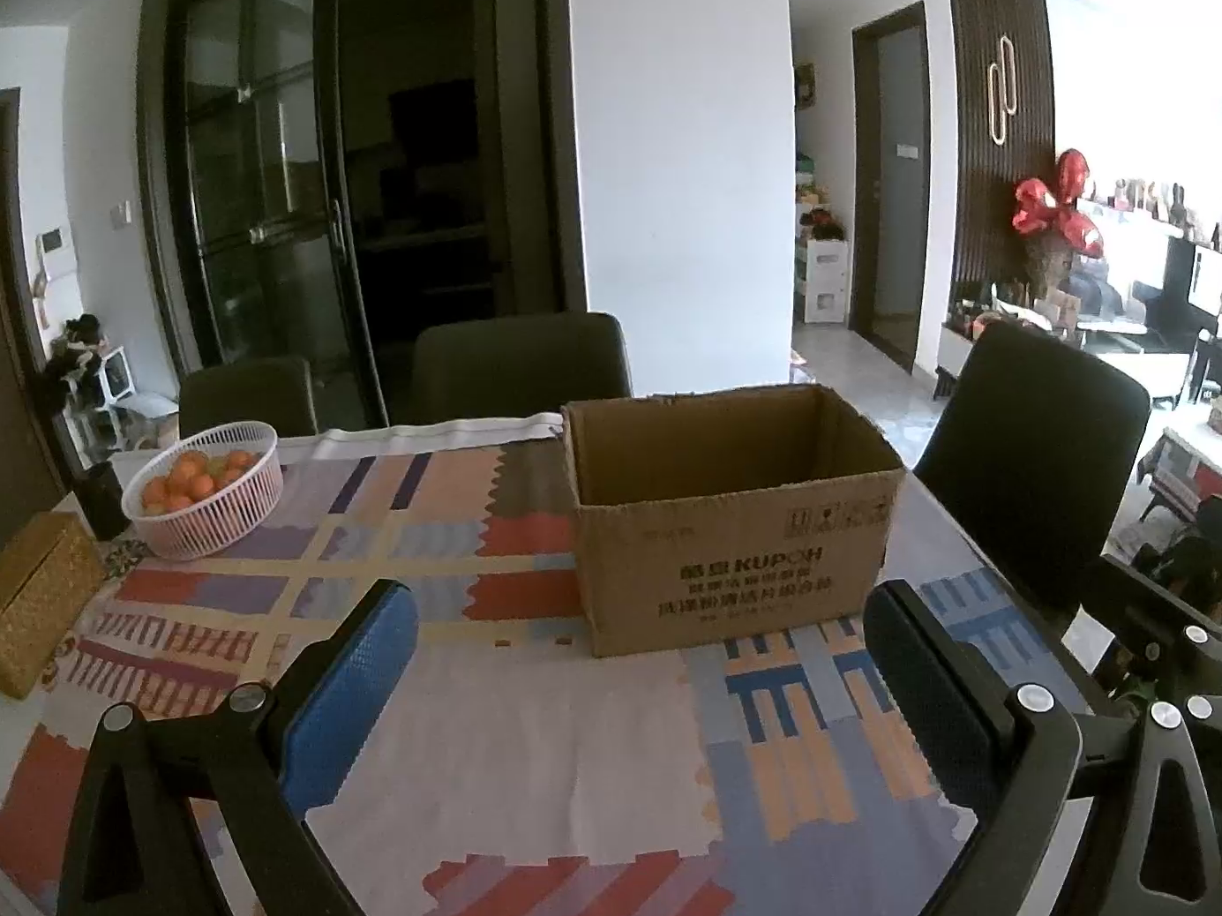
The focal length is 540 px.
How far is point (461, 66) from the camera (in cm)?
134.8
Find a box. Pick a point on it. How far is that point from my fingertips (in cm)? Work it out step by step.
Where the fingertips would meet: at (638, 569), depth ~ 13.1 cm
Box: at (727, 513), depth ~ 33.3 cm
Ahead = object depth - fingertip depth = 33.3 - 13.1 = 20.2 cm
Right of the fingertips ~ 5.5 cm
Down from the fingertips ~ 1.8 cm
Straight-line distance = sqrt(ahead**2 + right**2 + down**2) = sqrt(20.2**2 + 5.5**2 + 1.8**2) = 21.0 cm
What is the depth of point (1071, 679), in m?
0.302
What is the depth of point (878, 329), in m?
3.467
